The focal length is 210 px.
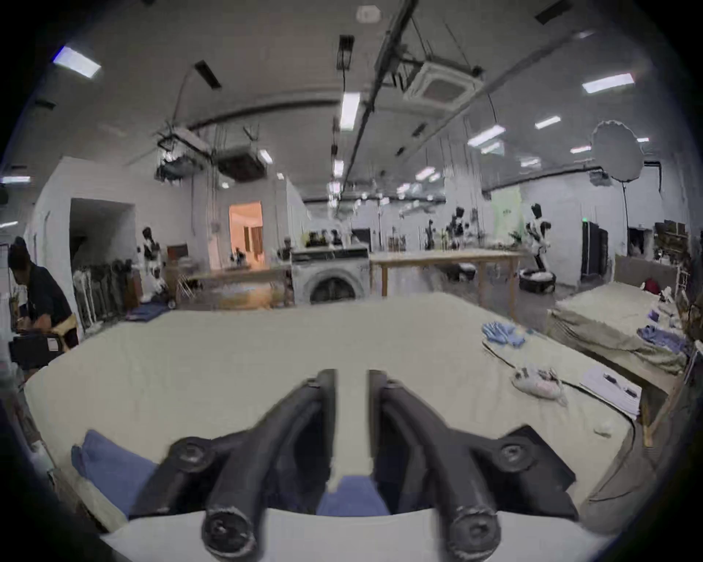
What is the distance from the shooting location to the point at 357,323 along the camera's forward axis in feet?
2.637

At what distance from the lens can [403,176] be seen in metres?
7.891

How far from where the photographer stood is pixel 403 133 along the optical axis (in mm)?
6610

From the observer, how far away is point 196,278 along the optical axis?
1408mm

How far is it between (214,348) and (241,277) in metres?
1.022

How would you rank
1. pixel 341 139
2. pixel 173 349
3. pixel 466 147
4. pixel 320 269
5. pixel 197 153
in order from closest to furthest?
pixel 173 349 < pixel 320 269 < pixel 197 153 < pixel 466 147 < pixel 341 139

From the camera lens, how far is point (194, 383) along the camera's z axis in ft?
1.271

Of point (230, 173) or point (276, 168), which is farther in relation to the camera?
point (276, 168)

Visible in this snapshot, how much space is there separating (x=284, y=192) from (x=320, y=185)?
2.790 meters

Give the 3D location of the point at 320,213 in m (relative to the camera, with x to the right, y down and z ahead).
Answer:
(-1.304, -2.864, 8.404)

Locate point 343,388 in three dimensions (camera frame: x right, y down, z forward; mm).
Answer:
(-17, 236, 418)

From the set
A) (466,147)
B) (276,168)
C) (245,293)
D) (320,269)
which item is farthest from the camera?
(276,168)

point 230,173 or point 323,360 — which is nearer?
point 323,360

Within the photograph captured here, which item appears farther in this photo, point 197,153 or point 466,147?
point 466,147

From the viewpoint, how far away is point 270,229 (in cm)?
595.0

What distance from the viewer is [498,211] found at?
414.3 centimetres

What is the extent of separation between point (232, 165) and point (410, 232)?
21.749ft

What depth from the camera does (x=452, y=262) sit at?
1.606 m

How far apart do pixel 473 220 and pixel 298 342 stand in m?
6.843

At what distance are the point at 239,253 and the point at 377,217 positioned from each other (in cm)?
596.9

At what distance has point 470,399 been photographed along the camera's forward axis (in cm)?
33.0

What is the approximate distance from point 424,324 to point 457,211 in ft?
13.235

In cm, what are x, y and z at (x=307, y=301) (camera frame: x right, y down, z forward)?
(-33.0, 15.3, 154.1)
